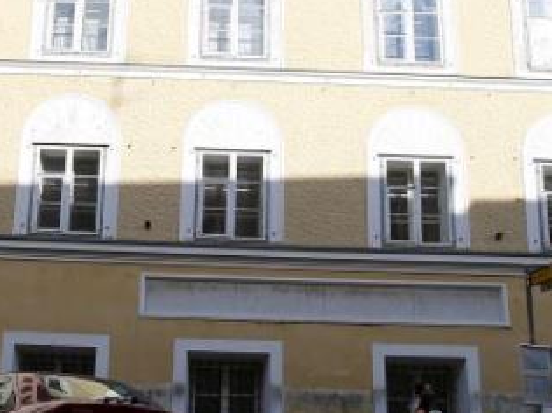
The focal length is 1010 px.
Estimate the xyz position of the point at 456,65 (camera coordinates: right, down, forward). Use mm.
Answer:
(3306, -2634, 19356)

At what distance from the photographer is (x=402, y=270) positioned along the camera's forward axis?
58.4 ft

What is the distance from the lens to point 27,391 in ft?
34.2

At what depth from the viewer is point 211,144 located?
18127mm

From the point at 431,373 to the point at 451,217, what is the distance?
2.75 meters

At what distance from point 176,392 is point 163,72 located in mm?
5823

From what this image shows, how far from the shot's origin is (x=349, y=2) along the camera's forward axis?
64.0 feet

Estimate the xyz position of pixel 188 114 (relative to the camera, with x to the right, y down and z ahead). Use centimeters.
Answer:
(-159, -167, 1822)

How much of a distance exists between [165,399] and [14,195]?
444 cm

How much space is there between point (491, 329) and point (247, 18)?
7153 millimetres

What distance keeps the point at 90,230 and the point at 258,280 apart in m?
3.06

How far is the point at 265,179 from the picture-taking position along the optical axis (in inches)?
713

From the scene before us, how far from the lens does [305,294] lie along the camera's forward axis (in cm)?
1752

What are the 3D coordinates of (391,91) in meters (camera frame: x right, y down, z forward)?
(2.08, -2.11, 18.93)

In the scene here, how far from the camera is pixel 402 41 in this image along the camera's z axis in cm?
1951

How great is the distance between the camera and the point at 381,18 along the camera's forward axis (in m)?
19.6

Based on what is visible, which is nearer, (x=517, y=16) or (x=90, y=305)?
(x=90, y=305)

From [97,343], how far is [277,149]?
4.76 m

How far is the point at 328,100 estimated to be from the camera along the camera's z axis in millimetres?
18720
